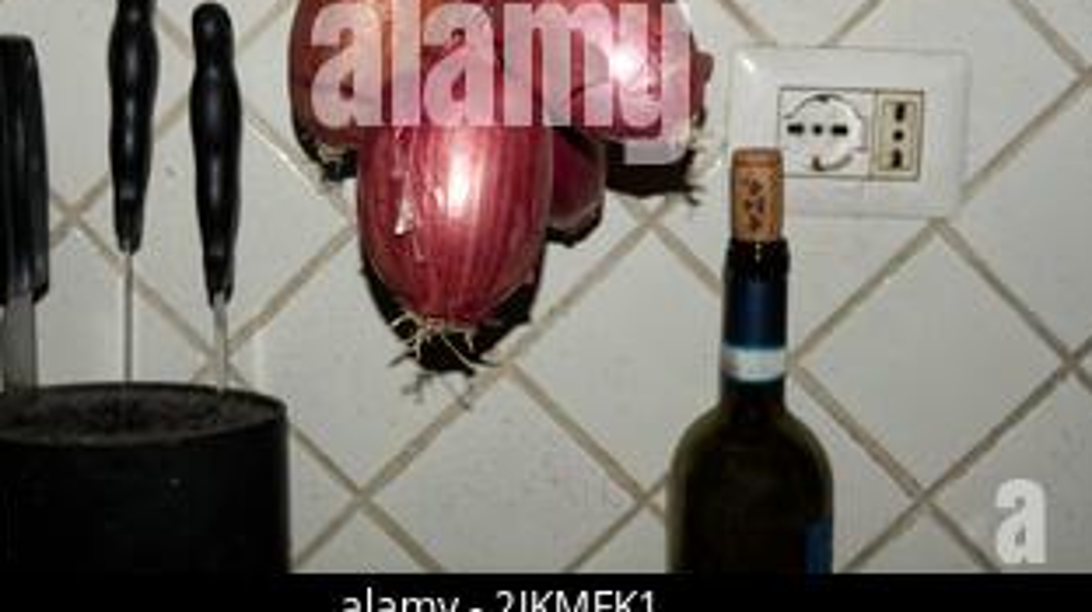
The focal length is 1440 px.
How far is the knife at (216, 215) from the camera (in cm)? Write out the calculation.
Edge pixels: (216, 3), (216, 382)
Physical size across the view ≈ 20.8 cm
Apparent size = 382 - 3 = 379 px
Depth = focal length * physical size / apparent size = 1440 * 20.8 / 379 = 79.0 cm
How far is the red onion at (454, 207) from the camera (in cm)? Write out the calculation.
Edge pixels: (454, 114), (454, 333)
Physical size across the view ≈ 9.7 cm
Apparent size = 333 - 114 = 219 px
Depth = focal length * physical size / apparent size = 1440 * 9.7 / 219 = 63.8 cm
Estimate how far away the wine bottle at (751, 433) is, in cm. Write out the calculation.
Edge pixels: (751, 147), (751, 575)
Physical size across the view ≈ 23.0 cm
Apparent size = 575 - 147 = 428 px
Depth = focal length * physical size / apparent size = 1440 * 23.0 / 428 = 77.4 cm
